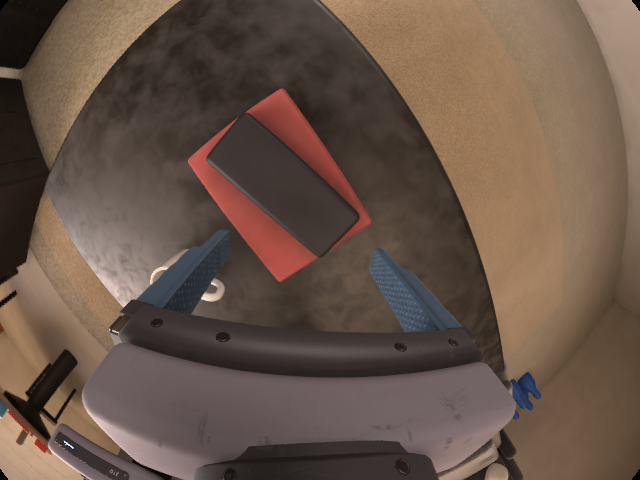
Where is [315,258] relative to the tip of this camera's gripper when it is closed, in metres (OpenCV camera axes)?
(0.010, 0.015, 0.124)

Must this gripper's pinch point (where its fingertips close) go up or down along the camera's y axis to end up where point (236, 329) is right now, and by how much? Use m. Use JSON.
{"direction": "down", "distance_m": 0.018}

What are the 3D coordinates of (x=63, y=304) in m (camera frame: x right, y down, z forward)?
(-1.557, 0.391, 0.786)

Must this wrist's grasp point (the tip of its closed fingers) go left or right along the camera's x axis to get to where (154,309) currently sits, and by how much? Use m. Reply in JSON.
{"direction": "left", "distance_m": 0.043}

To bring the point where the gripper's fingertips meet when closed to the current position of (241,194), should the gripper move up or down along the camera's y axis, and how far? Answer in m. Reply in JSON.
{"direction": "up", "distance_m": 0.070}

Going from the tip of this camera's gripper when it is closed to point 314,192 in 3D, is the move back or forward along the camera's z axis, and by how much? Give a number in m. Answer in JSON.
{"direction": "forward", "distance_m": 0.072}

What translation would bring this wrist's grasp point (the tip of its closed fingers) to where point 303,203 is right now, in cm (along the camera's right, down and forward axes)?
(-0.4, -5.4, 7.5)

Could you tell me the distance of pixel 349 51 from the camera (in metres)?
0.262

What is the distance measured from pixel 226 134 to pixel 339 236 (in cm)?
18.9

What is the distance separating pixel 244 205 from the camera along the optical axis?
298mm

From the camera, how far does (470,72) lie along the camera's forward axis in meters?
0.624

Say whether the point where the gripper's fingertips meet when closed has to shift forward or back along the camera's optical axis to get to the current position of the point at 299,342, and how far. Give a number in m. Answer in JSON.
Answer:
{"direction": "back", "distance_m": 0.138}

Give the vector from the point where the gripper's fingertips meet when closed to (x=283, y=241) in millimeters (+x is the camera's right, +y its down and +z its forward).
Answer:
(-33, -8, 111)

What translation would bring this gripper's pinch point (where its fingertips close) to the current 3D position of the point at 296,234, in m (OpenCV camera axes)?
(-0.013, -0.017, 0.087)

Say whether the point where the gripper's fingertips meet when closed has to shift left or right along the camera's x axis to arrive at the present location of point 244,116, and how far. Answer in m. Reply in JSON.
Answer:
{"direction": "left", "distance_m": 0.072}

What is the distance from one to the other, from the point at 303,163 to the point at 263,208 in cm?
7.2

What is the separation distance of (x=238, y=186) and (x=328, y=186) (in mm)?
109

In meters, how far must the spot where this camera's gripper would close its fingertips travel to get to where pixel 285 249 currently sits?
0.119

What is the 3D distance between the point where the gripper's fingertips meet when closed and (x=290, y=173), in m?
0.110

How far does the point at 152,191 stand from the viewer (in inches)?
11.79
